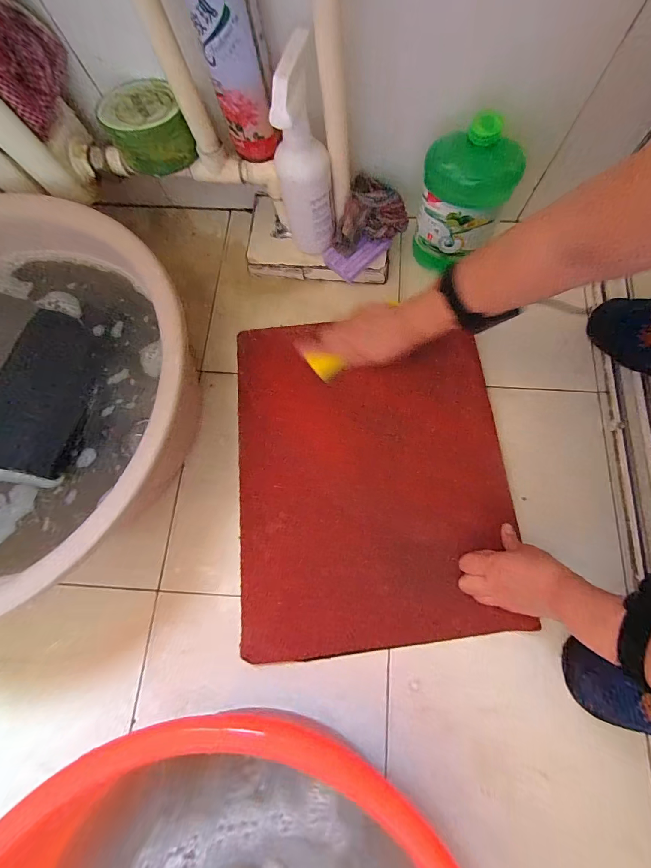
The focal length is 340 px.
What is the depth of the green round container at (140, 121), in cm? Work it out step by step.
Endpoints: (123, 83), (166, 176)
Actual size ≈ 12.4 cm
Size in pixels = √((166 − 123)² + (176 − 83)²) = 102 px
Depth = focal length × actual size / size in pixels = 340 × 12.4 / 102 = 41.3 cm
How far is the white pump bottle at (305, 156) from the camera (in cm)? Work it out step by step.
Endpoints: (290, 35), (325, 251)
Actual size ≈ 27.5 cm
Size in pixels = √((325 − 290)² + (251 − 35)²) = 219 px
Depth = focal length × actual size / size in pixels = 340 × 27.5 / 219 = 42.7 cm
